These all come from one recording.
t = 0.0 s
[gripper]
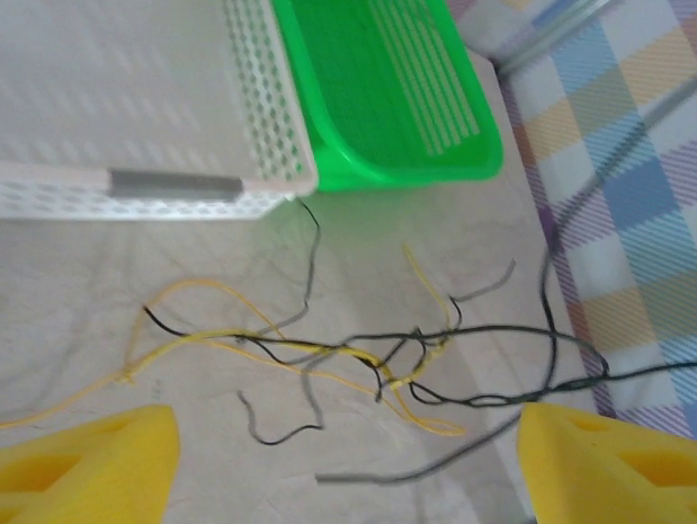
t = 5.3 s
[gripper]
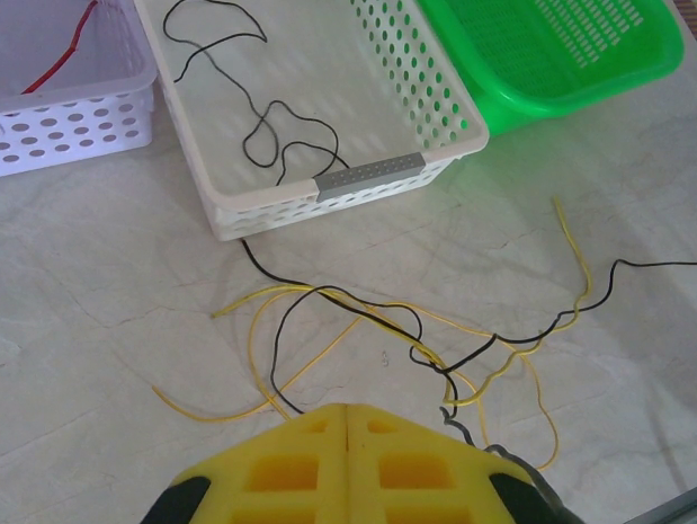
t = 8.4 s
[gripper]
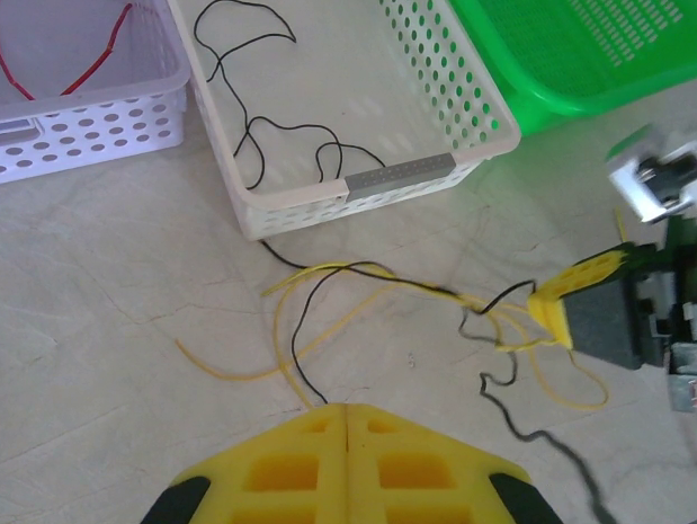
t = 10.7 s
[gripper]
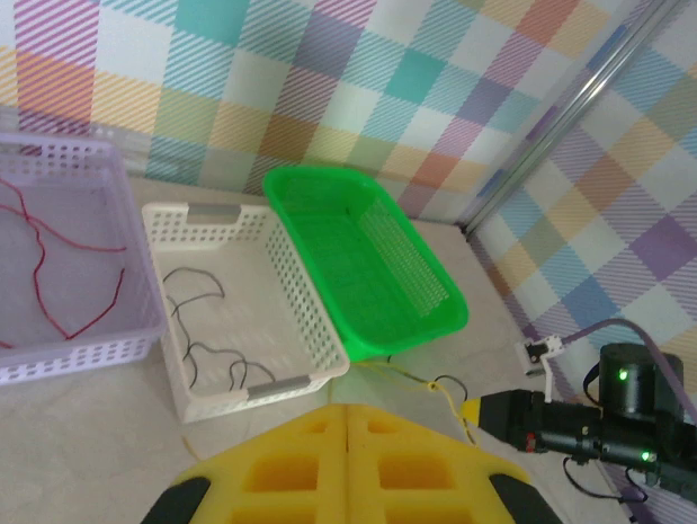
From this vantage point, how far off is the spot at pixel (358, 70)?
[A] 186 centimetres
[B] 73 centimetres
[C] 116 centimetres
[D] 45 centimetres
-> [B] 73 centimetres
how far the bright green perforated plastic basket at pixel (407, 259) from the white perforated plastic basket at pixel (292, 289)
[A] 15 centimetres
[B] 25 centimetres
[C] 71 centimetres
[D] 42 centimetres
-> [B] 25 centimetres
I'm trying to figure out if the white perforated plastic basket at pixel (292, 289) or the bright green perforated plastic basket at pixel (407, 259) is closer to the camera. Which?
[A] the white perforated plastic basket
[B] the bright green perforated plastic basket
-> [A] the white perforated plastic basket
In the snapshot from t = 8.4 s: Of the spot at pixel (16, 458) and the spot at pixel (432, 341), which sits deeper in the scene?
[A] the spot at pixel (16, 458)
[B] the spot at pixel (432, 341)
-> [B] the spot at pixel (432, 341)
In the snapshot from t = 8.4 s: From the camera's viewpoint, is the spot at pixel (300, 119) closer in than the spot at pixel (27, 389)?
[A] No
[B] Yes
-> [A] No
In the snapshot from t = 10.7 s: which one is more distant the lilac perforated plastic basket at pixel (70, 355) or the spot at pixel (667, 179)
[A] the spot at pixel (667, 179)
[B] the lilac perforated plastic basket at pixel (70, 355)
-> [A] the spot at pixel (667, 179)
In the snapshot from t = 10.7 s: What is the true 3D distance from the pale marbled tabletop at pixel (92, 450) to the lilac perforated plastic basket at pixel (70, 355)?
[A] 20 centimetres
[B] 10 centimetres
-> [B] 10 centimetres
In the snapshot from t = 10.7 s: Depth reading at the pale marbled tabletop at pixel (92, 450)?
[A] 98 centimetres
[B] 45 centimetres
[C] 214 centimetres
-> [B] 45 centimetres
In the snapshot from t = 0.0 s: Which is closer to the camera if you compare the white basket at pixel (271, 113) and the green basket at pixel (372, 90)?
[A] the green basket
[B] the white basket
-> [B] the white basket
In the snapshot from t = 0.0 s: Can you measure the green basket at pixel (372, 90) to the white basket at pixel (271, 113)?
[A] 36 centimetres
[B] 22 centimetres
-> [B] 22 centimetres
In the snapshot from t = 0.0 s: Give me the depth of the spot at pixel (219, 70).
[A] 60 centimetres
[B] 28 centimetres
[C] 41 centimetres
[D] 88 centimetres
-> [C] 41 centimetres
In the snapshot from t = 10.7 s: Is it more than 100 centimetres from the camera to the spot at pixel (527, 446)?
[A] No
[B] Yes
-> [A] No
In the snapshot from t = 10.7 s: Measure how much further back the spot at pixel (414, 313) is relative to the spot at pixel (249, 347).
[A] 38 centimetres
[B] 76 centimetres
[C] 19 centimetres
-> [C] 19 centimetres
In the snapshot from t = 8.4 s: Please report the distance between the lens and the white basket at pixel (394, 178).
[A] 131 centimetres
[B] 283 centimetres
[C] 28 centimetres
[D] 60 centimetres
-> [C] 28 centimetres
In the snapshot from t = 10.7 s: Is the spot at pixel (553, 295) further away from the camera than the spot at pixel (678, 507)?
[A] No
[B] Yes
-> [B] Yes
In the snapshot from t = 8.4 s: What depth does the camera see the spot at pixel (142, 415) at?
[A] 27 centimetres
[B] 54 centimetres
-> [A] 27 centimetres
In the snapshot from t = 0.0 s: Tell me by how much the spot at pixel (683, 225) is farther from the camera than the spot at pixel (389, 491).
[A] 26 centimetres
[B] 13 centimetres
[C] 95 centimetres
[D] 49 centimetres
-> [A] 26 centimetres
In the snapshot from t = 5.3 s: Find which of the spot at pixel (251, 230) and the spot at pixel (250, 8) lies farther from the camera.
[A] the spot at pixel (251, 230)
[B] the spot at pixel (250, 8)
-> [B] the spot at pixel (250, 8)
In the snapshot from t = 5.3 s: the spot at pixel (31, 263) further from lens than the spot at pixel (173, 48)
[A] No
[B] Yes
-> [A] No
